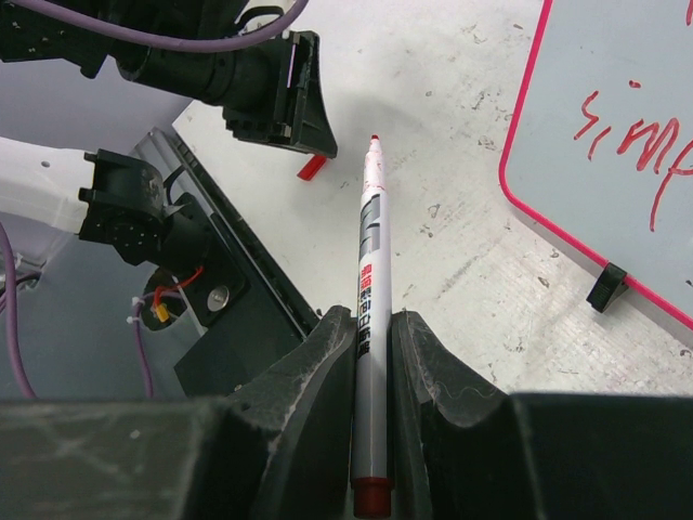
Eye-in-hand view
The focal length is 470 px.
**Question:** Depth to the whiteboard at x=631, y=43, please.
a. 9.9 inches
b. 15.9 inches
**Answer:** a.

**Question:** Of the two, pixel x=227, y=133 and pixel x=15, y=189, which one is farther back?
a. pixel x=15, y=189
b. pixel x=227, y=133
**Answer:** b.

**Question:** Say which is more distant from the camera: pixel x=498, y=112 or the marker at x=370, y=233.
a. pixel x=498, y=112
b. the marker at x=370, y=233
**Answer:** a.

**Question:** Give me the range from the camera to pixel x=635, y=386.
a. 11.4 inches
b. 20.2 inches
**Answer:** a.

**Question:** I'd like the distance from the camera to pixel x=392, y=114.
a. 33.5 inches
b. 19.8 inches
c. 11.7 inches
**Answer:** b.

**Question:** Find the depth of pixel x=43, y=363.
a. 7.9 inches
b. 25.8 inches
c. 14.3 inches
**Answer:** b.

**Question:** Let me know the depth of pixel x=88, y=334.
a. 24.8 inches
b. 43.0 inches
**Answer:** a.

